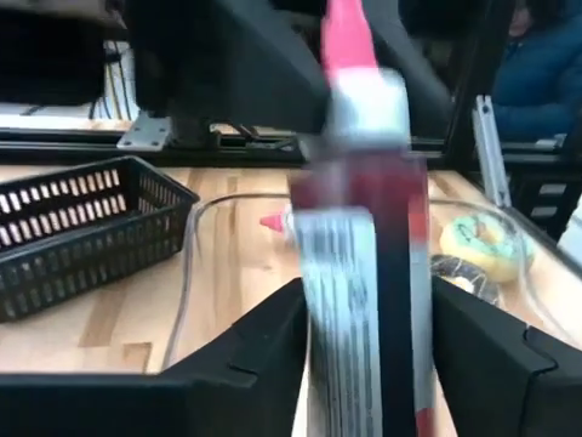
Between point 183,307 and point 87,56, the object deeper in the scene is point 183,307.
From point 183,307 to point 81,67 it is 7 inches.
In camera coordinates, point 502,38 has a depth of 18 inches.
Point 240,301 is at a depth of 12 inches.
